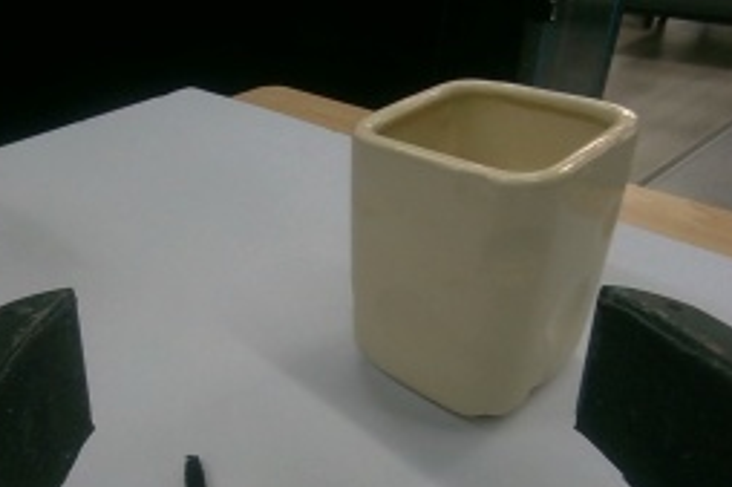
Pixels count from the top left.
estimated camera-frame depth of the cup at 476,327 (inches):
8.7
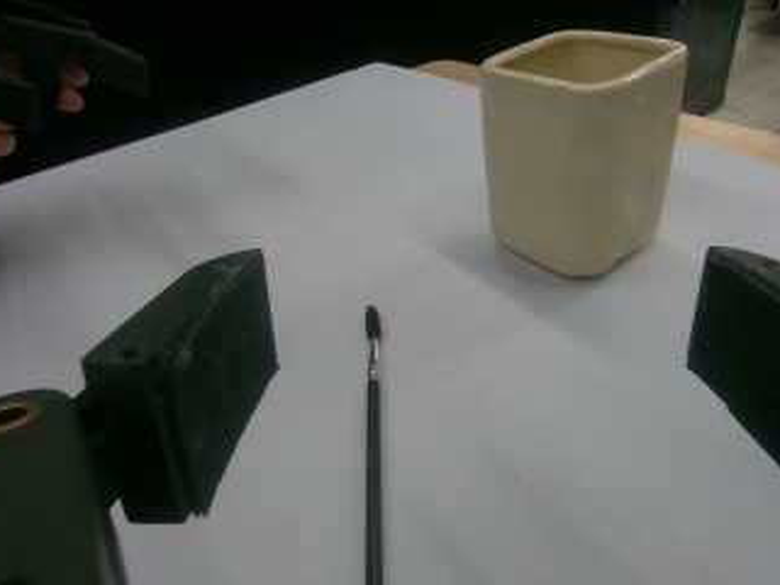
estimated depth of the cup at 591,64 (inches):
11.7
